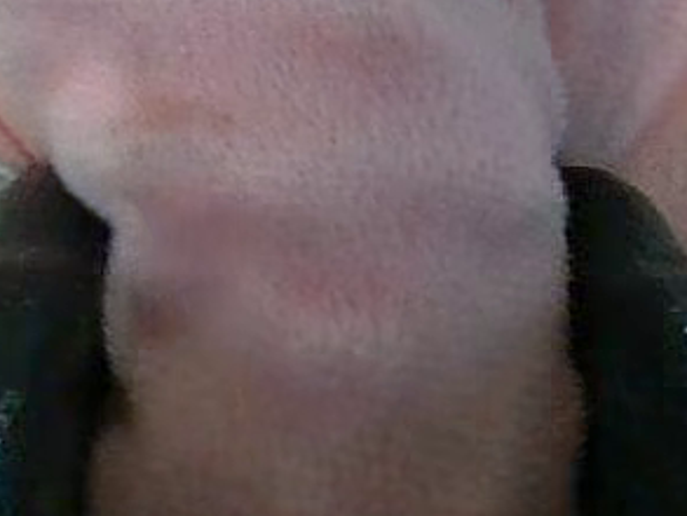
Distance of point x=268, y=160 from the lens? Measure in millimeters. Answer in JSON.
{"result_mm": 67}
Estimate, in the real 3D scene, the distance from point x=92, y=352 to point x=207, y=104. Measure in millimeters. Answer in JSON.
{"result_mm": 21}
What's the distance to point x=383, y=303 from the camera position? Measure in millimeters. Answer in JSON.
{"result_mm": 68}
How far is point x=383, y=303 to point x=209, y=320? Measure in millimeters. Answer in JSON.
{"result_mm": 13}
